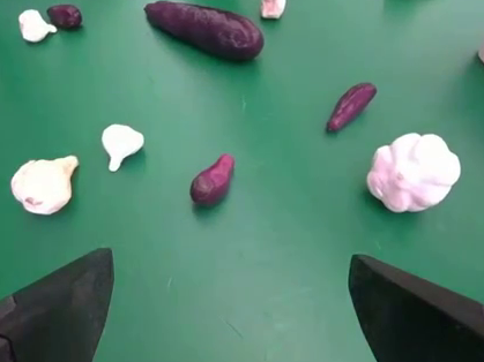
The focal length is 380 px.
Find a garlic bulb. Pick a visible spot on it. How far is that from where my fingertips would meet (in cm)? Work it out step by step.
Where the fingertips would meet: pixel (236, 265), depth ~ 10.9 cm
Garlic bulb: pixel (415, 170), depth ~ 26.0 cm
Forward = object depth - fingertip depth = 26.0 - 10.9 = 15.1 cm
Right of the fingertips ~ 14.0 cm
Down from the fingertips ~ -4.0 cm
Distance = sqrt(forward**2 + right**2 + down**2) = sqrt(15.1**2 + 14.0**2 + (-4.0)**2) = 21.0 cm
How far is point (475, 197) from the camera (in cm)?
29.5
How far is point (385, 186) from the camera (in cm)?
27.8
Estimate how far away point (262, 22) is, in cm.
43.6
